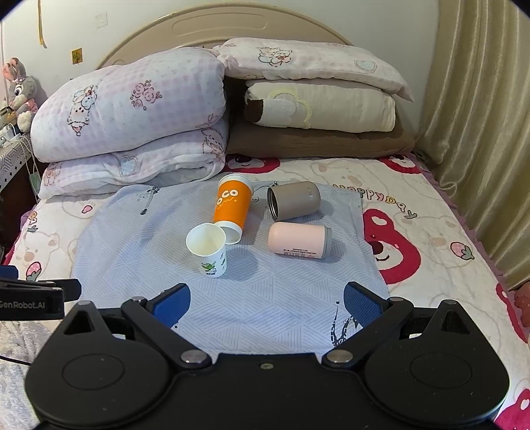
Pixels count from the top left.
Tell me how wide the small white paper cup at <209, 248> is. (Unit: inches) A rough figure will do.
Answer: 2in
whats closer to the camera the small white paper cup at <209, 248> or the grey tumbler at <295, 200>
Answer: The small white paper cup
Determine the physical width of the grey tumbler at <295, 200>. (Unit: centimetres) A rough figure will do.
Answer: 7cm
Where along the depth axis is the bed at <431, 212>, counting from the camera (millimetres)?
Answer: 595mm
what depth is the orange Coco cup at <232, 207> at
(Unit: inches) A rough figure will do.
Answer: 19in
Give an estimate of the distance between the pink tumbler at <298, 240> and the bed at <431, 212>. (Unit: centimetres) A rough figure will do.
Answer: 46cm
